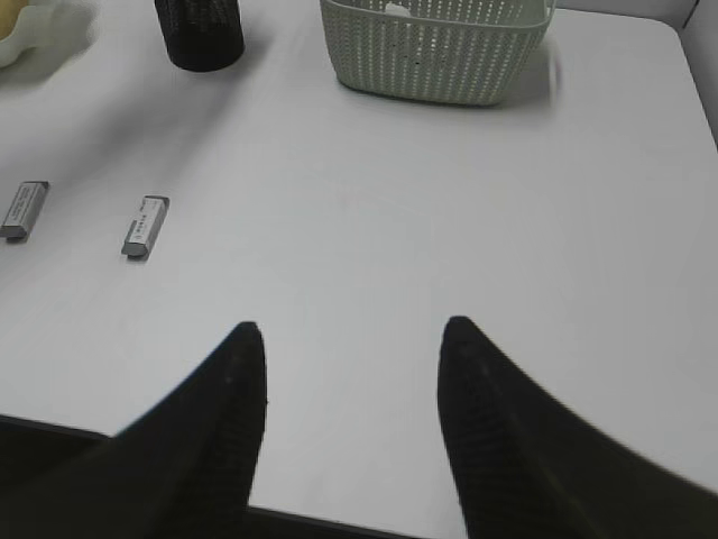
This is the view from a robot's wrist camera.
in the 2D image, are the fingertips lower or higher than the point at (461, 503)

higher

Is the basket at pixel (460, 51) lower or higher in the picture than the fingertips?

higher

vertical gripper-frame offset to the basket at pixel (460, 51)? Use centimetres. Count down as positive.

-3.2

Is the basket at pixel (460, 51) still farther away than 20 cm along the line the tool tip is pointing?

yes

